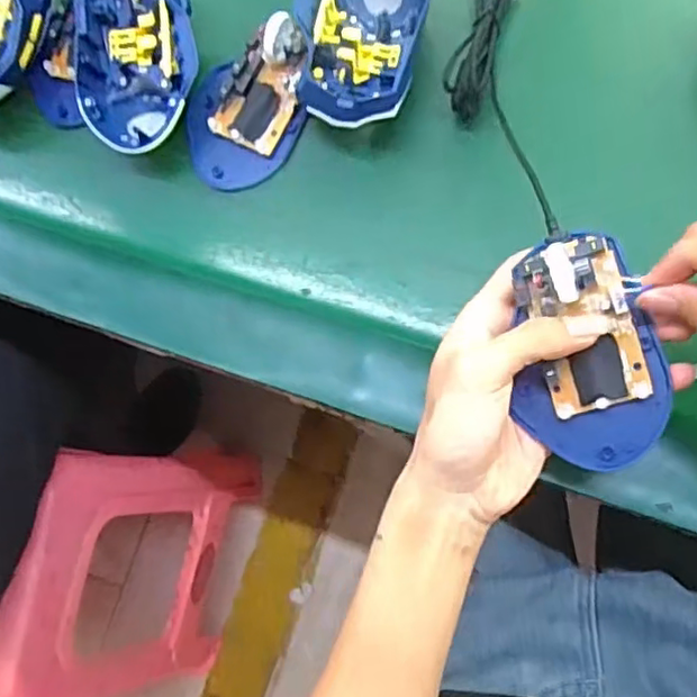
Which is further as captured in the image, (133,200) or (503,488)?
(133,200)

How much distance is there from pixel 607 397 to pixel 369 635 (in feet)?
0.530

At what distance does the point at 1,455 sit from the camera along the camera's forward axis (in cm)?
60.0

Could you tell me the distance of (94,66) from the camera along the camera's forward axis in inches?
17.28

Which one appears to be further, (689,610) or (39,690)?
(39,690)

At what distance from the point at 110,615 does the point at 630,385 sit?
1.060m

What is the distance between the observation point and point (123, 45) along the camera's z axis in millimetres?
449

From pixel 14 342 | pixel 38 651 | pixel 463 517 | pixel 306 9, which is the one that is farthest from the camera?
pixel 38 651

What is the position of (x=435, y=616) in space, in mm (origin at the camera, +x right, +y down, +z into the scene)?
(44, 135, 329)

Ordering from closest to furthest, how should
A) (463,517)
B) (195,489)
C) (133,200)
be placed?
(463,517) → (133,200) → (195,489)

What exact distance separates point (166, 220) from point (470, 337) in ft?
0.716

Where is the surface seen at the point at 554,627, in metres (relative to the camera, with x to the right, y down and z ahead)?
(0.142, 0.192, 0.448)

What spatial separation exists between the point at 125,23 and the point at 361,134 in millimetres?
164

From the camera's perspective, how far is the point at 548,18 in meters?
0.438

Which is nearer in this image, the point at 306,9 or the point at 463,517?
the point at 463,517

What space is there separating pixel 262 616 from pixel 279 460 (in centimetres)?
26.2

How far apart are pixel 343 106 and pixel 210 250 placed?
4.65 inches

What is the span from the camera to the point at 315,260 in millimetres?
421

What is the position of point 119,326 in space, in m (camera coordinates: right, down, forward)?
(-0.142, -0.012, 0.431)

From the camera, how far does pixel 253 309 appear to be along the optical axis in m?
0.420

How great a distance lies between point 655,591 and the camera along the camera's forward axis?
0.433 meters

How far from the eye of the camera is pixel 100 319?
433 mm

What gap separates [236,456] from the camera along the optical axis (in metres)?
1.117
